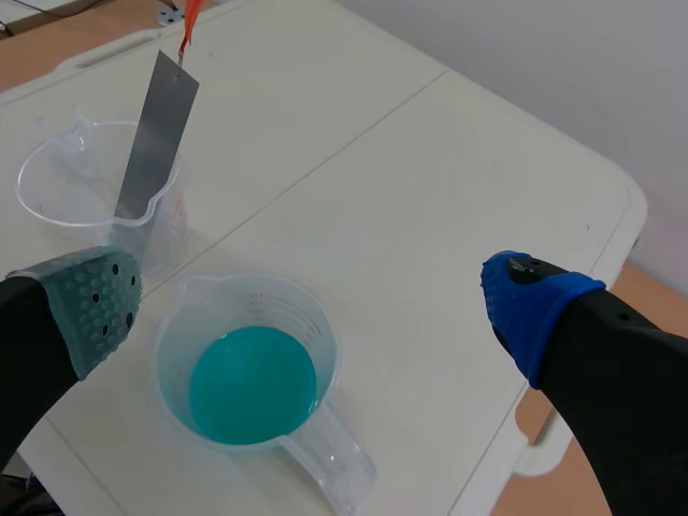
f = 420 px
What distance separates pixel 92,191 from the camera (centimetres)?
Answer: 32.8
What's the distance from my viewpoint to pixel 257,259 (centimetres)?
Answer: 34.4
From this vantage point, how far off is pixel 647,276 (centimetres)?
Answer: 64.5
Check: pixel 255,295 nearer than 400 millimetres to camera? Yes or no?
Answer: Yes
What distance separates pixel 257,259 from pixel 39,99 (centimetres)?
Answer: 27.9
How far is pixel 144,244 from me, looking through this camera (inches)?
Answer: 11.8
